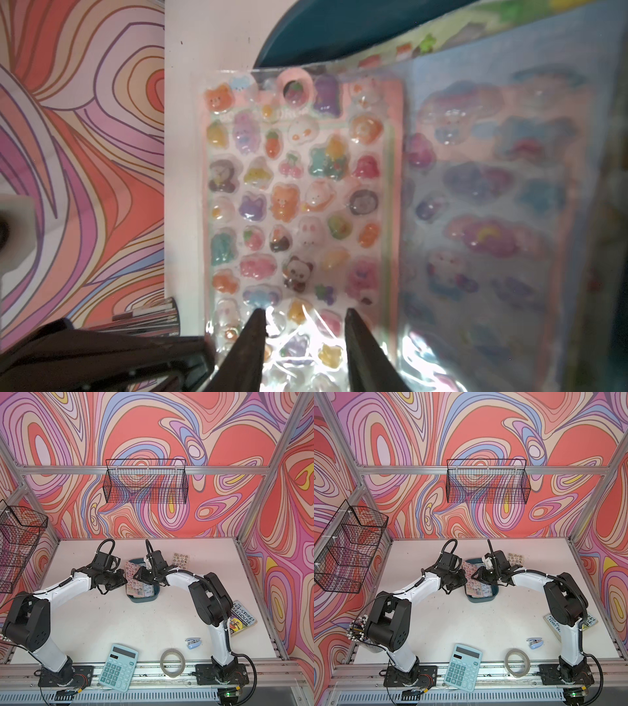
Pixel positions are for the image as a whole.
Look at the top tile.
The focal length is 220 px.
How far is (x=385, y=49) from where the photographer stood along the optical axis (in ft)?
0.306

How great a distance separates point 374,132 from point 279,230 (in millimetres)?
63

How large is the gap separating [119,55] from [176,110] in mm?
181

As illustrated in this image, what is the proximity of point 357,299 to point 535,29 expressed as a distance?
0.356ft

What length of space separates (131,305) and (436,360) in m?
0.669

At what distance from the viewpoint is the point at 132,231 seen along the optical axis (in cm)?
50.6

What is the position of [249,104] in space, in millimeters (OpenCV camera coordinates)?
(-27, -42, 109)

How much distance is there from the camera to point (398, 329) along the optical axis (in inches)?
3.96

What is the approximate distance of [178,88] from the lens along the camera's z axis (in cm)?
40.1

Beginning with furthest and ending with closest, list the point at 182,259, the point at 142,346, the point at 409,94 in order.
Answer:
the point at 182,259, the point at 142,346, the point at 409,94

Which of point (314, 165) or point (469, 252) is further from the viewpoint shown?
point (314, 165)

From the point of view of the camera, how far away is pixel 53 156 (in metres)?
0.406

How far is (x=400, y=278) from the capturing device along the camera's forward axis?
10.0 cm

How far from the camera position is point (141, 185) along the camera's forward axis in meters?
0.505

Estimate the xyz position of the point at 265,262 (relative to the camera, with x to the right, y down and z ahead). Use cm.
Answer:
(-2.0, 3.3, 11.7)

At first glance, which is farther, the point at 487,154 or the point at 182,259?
the point at 182,259

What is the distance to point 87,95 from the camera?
425 millimetres
